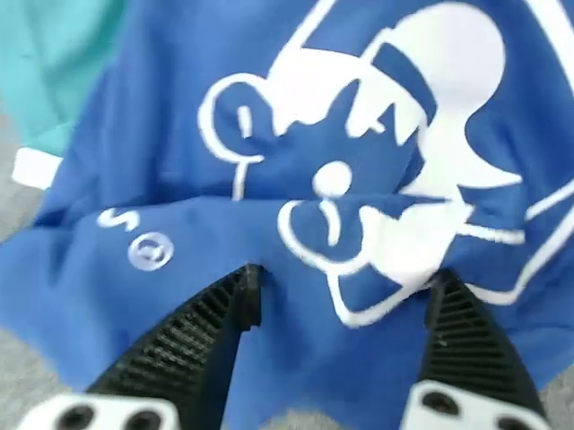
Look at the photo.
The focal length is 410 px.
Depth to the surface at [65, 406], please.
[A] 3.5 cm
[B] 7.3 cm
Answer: [B] 7.3 cm
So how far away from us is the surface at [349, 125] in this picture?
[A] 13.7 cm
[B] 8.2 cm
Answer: [A] 13.7 cm
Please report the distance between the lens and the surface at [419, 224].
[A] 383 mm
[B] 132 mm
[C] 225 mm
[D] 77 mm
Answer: [B] 132 mm
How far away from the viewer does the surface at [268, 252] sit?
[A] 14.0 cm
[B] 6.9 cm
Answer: [A] 14.0 cm
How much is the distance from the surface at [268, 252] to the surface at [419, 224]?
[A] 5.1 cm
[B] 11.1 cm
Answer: [A] 5.1 cm
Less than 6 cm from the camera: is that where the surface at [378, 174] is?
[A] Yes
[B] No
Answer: [B] No
